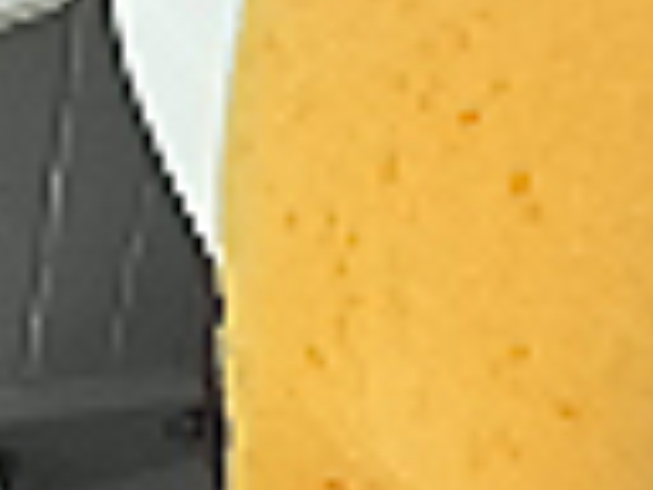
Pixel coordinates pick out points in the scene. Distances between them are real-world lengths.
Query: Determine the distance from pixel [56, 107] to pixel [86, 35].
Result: Looks like 6.4 cm.
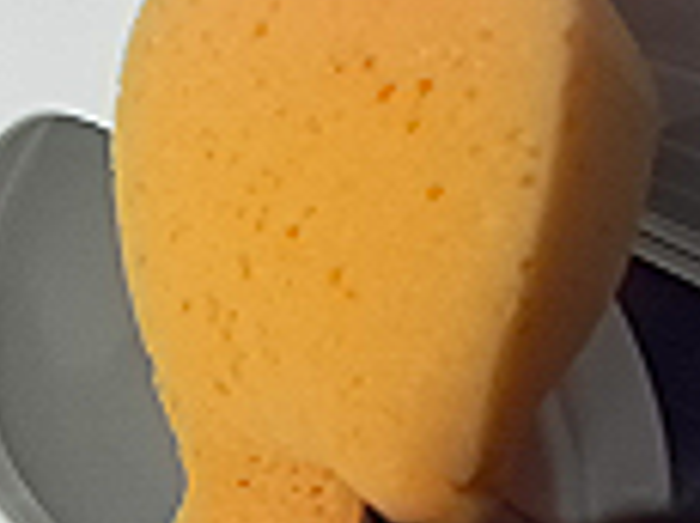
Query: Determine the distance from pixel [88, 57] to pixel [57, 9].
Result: Looks like 4.0 cm.
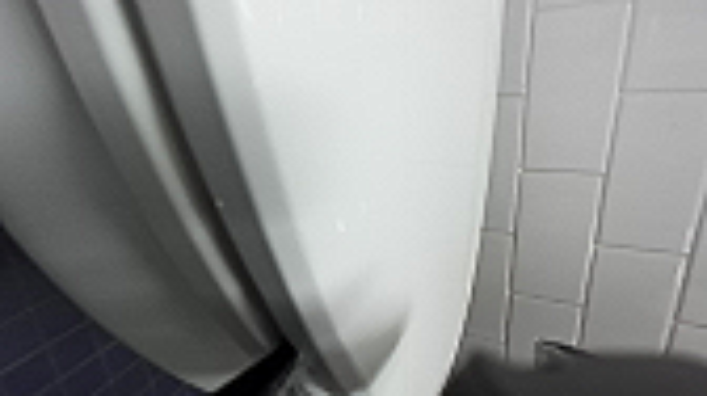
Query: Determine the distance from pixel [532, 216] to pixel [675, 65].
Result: Looks like 18.8 cm.
